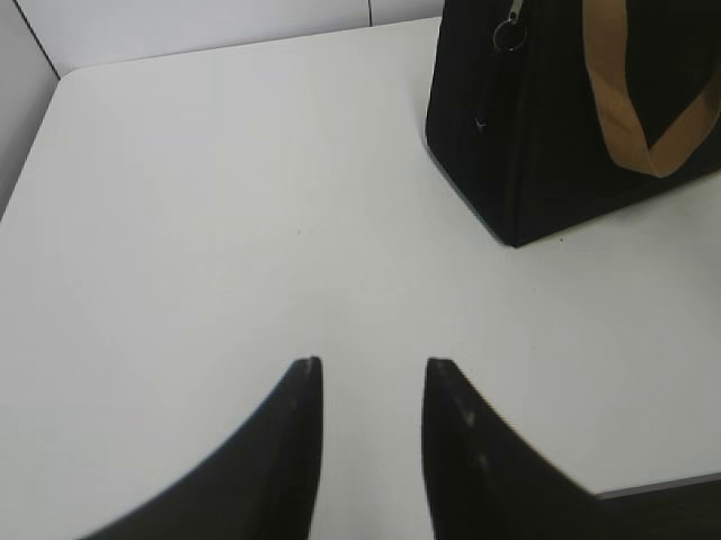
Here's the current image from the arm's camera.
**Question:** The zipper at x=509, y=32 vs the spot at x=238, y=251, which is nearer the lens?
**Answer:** the zipper at x=509, y=32

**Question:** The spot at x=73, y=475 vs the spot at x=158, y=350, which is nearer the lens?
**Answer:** the spot at x=73, y=475

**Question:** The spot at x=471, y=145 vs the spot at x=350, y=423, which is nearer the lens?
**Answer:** the spot at x=350, y=423

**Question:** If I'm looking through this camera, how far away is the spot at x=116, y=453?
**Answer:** roughly 13.7 in

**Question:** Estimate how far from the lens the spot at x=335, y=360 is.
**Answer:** roughly 14.9 in

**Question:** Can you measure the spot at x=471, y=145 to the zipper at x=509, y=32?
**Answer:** roughly 4.2 in

